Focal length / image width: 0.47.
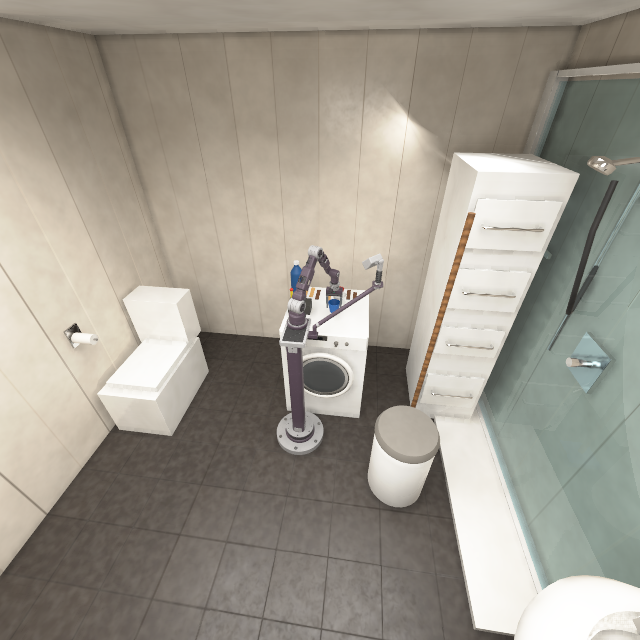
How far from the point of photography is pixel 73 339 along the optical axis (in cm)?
203.9

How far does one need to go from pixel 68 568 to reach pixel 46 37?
117.06 inches

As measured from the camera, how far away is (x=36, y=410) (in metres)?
1.88

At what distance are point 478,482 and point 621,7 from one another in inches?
100.96

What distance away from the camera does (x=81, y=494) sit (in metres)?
2.10

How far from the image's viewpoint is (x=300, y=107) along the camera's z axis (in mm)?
2157

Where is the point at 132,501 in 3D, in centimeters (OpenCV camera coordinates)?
(-121.9, 118.0, 206.0)

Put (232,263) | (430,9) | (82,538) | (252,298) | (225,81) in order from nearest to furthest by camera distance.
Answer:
(430,9)
(82,538)
(225,81)
(232,263)
(252,298)

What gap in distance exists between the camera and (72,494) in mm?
2096

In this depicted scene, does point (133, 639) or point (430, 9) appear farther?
point (133, 639)

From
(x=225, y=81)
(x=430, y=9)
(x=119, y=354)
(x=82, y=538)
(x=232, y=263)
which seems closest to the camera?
(x=430, y=9)

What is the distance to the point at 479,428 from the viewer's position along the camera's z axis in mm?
2454

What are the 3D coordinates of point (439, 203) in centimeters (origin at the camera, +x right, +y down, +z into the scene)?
(90.6, -88.3, 240.2)

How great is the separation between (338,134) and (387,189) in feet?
1.71

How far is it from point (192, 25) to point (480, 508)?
3309 mm

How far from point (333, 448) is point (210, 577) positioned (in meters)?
1.04

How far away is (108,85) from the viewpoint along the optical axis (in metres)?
2.22

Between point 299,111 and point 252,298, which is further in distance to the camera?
point 252,298

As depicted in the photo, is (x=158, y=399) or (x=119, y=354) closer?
(x=158, y=399)

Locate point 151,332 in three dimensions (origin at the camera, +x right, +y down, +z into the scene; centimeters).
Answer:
(-139.3, 10.3, 261.9)

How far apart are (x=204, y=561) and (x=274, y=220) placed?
7.795 feet

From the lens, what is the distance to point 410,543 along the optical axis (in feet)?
6.13

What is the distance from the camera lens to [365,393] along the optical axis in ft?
9.15
